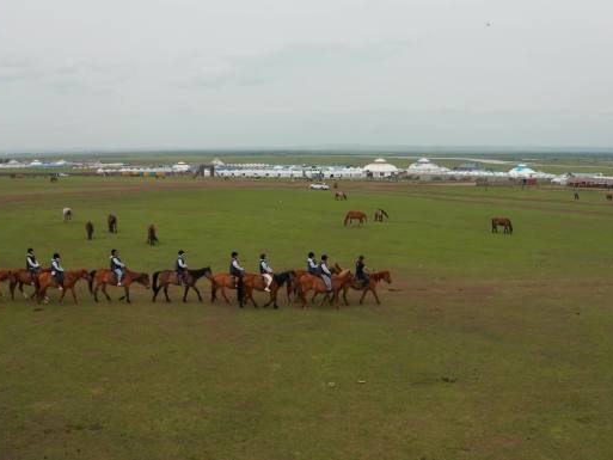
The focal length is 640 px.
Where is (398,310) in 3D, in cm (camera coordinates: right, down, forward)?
(267, 232, 1858)

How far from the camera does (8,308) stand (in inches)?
737

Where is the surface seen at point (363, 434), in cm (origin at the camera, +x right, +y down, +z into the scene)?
(91, 325, 1021)

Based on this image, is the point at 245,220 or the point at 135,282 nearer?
the point at 135,282

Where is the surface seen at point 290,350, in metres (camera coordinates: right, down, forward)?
(-0.35, 2.73, 14.61)

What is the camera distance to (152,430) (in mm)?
10407

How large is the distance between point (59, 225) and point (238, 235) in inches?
455

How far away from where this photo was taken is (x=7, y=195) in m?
62.2

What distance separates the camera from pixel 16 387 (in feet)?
40.3

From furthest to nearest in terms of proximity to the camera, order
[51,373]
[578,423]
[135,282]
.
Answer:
[135,282]
[51,373]
[578,423]

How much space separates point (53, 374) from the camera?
1303 centimetres

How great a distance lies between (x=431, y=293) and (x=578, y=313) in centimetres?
463

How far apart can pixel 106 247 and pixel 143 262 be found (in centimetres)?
458

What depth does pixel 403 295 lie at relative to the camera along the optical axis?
20.5 m

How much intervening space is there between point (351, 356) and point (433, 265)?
12.4 meters

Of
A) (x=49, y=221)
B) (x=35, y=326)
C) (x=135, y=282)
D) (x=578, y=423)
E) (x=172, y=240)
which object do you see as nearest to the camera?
(x=578, y=423)

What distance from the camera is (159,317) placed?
17.8 m

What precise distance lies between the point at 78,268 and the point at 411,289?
1257cm

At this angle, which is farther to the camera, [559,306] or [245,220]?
[245,220]

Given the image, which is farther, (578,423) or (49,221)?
(49,221)

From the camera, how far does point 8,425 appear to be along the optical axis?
1062 cm

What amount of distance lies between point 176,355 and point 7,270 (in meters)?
8.33

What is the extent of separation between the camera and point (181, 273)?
19.8 metres
